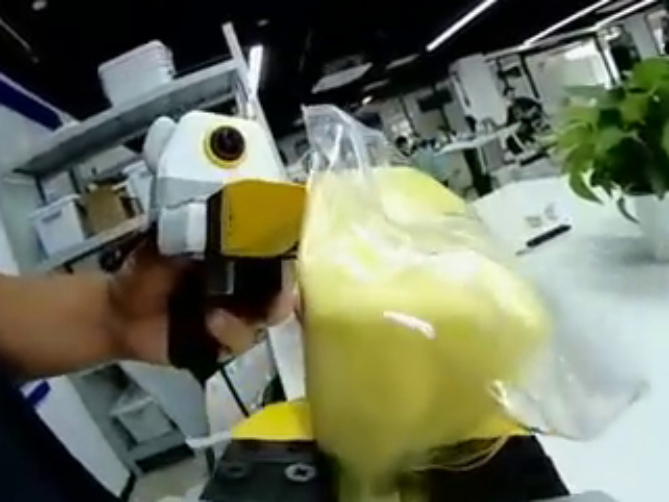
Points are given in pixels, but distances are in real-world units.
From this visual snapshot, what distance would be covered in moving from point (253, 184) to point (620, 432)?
16.06 inches

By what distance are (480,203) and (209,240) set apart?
63.51 inches

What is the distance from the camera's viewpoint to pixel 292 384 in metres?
0.816

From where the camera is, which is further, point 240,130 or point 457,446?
point 240,130

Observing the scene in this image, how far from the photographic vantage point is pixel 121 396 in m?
2.488

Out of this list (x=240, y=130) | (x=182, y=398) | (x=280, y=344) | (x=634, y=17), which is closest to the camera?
(x=240, y=130)

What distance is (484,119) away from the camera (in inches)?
219.37

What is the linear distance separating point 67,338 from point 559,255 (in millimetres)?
849

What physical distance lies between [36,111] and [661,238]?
12.056 feet

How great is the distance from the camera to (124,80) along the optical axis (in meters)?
1.980

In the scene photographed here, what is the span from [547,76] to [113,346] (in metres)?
6.106

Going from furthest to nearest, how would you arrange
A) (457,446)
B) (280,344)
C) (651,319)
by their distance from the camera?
(280,344) > (651,319) > (457,446)

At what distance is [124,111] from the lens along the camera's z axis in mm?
1886

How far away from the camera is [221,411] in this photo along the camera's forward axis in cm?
116.0

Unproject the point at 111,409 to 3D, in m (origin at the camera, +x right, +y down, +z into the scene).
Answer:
(-1.410, 1.016, 2.380)

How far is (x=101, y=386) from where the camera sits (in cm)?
240.1

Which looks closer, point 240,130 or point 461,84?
point 240,130

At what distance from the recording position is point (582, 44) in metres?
4.622

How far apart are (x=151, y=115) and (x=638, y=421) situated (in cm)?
237.2

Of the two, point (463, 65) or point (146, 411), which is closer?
point (146, 411)

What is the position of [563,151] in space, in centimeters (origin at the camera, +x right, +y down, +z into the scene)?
(35.8, -15.2, 60.9)

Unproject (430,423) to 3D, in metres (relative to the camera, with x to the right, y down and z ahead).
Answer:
(0.017, 0.033, 0.078)

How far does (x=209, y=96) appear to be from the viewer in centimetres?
221.9
